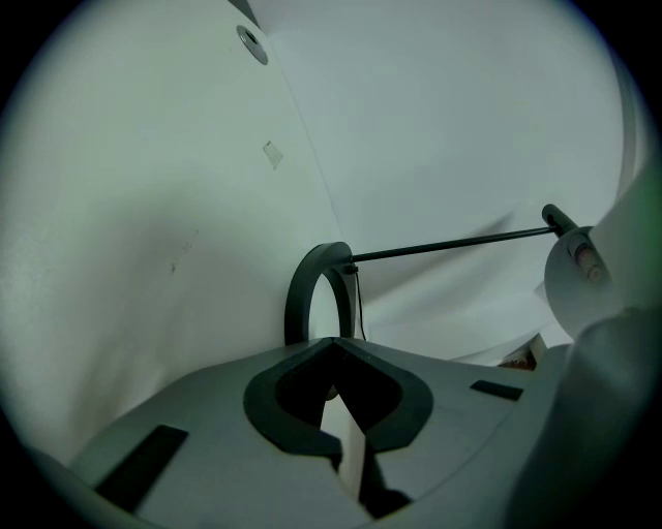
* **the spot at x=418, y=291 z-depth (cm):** 37
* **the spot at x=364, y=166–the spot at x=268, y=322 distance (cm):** 26
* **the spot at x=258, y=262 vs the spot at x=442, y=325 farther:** spot at x=442, y=325
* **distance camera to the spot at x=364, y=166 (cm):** 23
